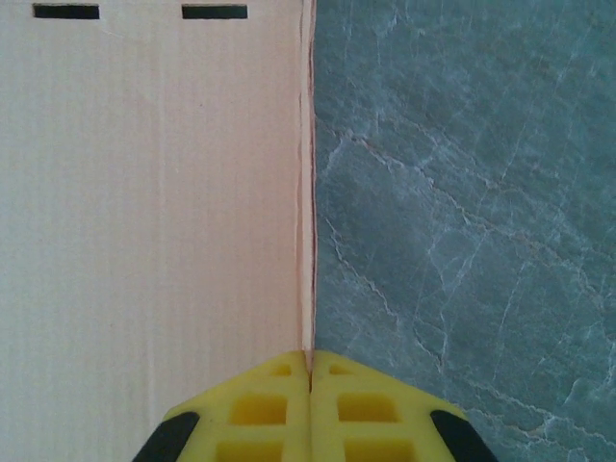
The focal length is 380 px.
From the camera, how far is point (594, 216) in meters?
0.167

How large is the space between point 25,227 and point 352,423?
115mm

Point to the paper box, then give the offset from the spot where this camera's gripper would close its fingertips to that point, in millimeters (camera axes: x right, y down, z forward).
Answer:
(154,192), offset (-51, -46, 26)

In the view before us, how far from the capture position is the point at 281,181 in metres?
0.123

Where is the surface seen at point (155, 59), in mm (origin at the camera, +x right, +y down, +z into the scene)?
(-51, -55, 121)

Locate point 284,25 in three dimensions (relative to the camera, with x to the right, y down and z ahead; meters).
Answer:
(-0.009, -0.068, 0.126)

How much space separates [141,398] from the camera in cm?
11.7

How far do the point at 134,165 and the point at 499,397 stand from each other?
0.524 feet

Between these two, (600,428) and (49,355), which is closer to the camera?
(49,355)

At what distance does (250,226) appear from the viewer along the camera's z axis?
0.121m

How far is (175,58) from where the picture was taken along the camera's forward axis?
0.122 meters

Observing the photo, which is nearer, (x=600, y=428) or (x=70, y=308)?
(x=70, y=308)

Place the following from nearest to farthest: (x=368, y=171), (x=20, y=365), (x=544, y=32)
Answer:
(x=20, y=365) < (x=368, y=171) < (x=544, y=32)

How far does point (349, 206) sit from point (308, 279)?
0.038 m

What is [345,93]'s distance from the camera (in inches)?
6.04

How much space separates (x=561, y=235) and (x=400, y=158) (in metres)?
0.080

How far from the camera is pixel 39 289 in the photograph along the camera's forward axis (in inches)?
4.53

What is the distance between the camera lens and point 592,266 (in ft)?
0.537
